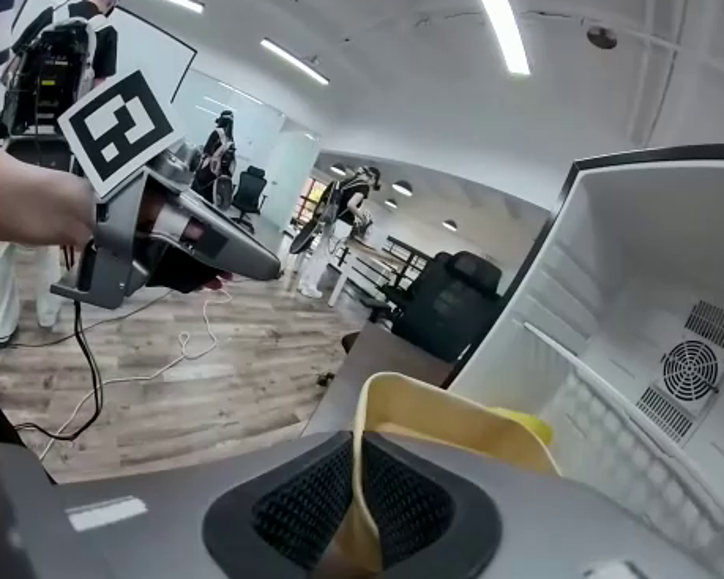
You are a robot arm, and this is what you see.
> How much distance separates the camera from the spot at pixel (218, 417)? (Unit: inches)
36.8
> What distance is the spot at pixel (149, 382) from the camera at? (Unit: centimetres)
87.1
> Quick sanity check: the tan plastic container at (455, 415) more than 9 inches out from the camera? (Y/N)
N.
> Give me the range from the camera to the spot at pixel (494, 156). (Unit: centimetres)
259.2
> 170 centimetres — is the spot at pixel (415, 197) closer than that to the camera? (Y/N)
N.
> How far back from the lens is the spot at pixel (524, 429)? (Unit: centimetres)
14.9
